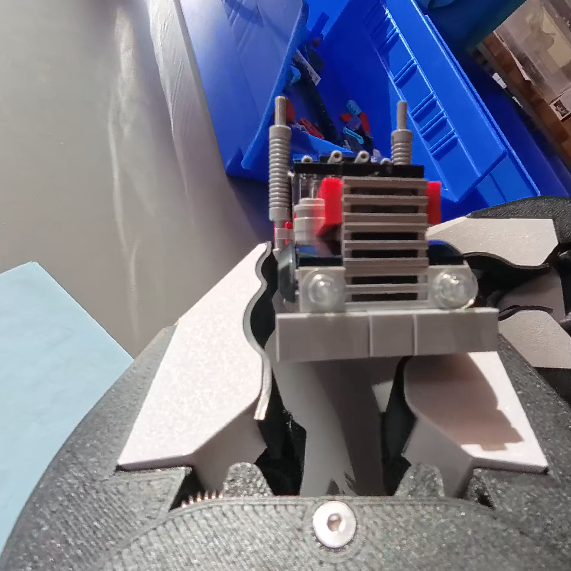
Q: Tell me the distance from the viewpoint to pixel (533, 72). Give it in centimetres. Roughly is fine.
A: 123 cm
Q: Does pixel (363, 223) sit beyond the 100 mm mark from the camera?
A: no
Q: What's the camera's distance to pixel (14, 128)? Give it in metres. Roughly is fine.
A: 0.16 m
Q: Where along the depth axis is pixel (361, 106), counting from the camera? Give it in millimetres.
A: 373 mm
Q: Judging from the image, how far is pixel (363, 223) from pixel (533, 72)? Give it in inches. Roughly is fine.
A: 67 in
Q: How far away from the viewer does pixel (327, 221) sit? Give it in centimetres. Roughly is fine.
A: 8 cm
